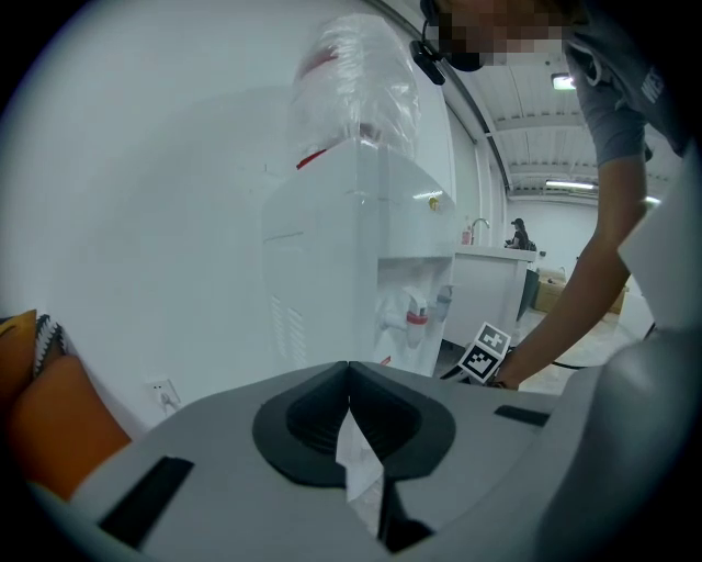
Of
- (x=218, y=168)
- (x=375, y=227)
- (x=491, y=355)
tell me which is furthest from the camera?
(x=218, y=168)

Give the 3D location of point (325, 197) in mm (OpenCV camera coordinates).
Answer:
(-22, -75, 139)

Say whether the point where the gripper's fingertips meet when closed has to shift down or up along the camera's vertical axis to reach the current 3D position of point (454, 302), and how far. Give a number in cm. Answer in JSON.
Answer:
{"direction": "down", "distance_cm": 8.3}

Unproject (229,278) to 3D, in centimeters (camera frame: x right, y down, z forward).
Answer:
(-28.1, -0.6, 34.0)

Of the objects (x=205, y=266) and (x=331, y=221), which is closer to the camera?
(x=331, y=221)

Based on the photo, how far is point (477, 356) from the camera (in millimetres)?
252

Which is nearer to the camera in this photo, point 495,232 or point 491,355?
point 491,355

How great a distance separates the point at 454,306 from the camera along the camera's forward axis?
935mm

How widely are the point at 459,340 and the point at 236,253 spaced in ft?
4.075

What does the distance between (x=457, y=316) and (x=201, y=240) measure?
1238 millimetres

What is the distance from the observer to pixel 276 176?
0.357 meters

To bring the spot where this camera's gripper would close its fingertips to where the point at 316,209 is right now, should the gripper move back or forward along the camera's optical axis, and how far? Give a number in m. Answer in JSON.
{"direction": "forward", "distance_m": 0.040}

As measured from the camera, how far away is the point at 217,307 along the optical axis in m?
0.332

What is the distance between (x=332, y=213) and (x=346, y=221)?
0.059 feet

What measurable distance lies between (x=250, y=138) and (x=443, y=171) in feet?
3.431

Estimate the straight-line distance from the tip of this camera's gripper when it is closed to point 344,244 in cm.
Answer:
8.6

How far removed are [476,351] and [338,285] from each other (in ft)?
0.996

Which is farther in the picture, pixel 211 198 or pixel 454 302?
pixel 454 302

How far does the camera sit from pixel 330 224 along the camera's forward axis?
13.9 centimetres

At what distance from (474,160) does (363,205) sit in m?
2.832

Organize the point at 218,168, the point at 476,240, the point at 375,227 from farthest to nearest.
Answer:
the point at 476,240
the point at 218,168
the point at 375,227

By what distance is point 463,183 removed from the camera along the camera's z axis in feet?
4.676

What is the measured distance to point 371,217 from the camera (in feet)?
0.410

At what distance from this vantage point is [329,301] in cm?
15.7

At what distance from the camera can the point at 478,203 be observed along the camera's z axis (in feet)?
6.107

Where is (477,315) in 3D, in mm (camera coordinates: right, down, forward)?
(753, 205, 818)

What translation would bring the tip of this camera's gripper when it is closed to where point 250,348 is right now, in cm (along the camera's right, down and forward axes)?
(-27.7, 13.2, 28.4)
